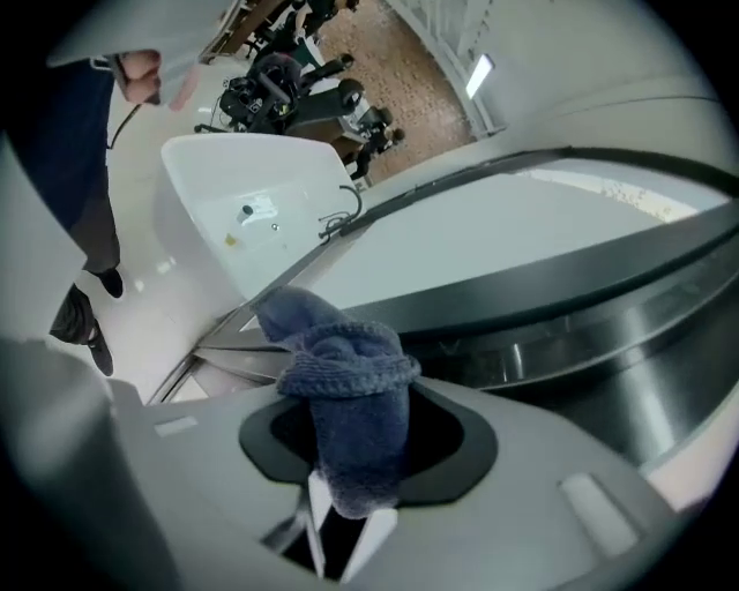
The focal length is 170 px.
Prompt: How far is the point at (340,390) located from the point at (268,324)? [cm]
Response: 6.3

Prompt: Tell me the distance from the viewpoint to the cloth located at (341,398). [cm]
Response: 7.1

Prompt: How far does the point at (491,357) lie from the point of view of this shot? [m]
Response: 0.105

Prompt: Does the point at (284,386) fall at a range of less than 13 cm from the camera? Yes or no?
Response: Yes.

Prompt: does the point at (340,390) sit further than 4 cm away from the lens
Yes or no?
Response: Yes.

